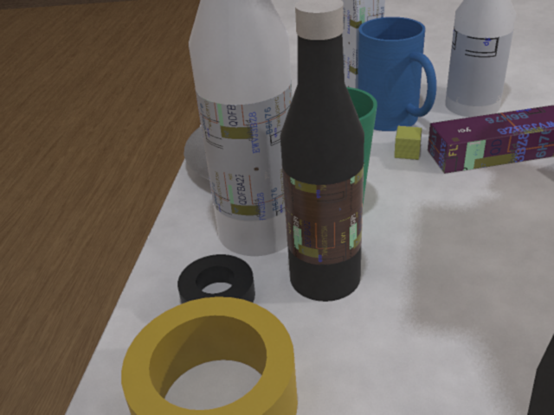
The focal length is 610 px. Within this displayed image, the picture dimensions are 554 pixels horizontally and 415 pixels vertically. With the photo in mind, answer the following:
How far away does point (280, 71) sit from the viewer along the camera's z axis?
45.5 centimetres

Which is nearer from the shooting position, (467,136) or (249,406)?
(249,406)

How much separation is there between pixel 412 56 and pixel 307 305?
0.309m

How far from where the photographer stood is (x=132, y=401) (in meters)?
0.372

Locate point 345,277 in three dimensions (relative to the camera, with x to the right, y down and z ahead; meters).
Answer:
(0.054, 0.055, 0.484)

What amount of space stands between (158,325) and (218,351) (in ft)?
0.173

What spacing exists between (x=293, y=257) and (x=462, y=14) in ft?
1.182

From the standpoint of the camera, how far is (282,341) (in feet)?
1.319

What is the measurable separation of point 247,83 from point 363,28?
0.286 m

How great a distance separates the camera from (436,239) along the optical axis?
54.7 cm

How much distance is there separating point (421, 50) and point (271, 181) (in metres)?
0.273

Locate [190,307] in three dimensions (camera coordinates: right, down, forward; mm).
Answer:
(-61, 71, 433)

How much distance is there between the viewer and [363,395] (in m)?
0.421

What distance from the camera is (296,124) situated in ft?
1.357

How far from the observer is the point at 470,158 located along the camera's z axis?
0.622 meters

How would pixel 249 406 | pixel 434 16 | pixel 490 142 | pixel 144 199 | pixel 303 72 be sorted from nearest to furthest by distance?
pixel 249 406 → pixel 303 72 → pixel 490 142 → pixel 434 16 → pixel 144 199

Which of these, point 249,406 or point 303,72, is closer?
point 249,406

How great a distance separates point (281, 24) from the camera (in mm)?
453

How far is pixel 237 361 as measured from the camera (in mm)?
451

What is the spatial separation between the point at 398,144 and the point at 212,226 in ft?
0.712

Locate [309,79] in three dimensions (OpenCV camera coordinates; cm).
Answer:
(2.1, -8.3, 39.7)

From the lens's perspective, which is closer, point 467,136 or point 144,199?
point 467,136

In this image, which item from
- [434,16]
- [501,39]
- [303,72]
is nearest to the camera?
[303,72]
